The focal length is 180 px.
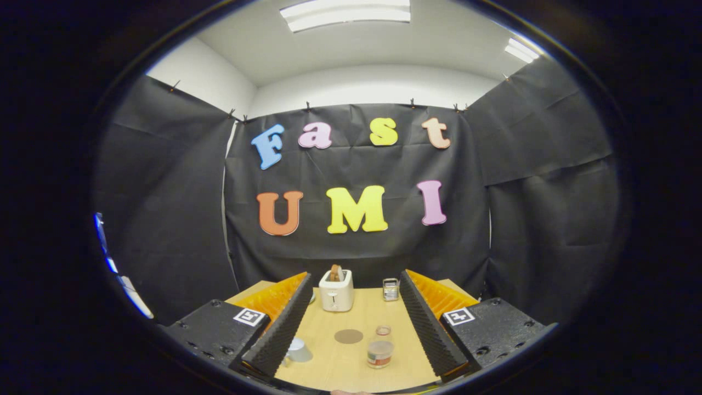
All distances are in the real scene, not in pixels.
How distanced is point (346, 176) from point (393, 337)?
0.967m

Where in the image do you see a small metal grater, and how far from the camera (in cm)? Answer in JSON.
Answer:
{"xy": [390, 289], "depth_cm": 72.3}

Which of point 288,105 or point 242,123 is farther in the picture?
point 288,105

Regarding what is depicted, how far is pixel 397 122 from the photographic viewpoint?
1.126 m

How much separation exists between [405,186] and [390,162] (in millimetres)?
202

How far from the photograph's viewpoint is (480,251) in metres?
0.967

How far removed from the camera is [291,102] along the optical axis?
1.448 metres

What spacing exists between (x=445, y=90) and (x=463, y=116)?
47.7cm

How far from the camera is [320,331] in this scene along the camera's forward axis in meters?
0.477

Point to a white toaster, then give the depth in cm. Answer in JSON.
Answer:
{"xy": [336, 293], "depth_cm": 62.8}

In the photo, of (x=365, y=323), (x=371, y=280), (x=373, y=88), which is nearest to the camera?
(x=365, y=323)

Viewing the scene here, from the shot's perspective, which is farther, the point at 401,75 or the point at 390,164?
the point at 401,75

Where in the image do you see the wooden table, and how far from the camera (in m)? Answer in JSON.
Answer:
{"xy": [362, 317], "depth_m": 0.578}

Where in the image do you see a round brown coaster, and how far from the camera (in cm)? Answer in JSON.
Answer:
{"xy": [349, 337], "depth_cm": 44.9}

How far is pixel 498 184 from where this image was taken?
899 mm

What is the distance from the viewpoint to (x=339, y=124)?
1.129 m

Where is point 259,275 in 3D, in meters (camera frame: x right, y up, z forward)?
(-0.660, -0.565, 1.015)

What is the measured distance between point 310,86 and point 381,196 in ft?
5.094

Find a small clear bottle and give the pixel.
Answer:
(380, 347)

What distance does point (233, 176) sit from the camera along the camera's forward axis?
1.056 metres

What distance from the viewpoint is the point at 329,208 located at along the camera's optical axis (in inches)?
41.19

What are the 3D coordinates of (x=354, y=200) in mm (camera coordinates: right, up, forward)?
(-8, 23, 1053)

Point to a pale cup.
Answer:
(296, 350)
